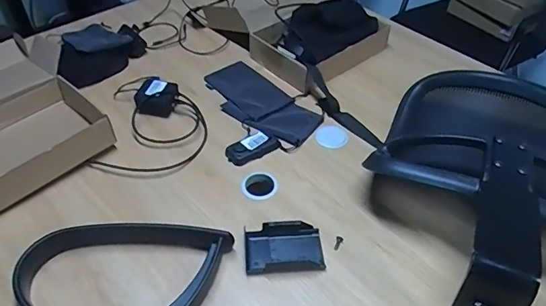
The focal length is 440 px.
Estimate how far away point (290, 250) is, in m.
0.712
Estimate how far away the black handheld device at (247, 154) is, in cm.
88.7
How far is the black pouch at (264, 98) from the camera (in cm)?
98.9
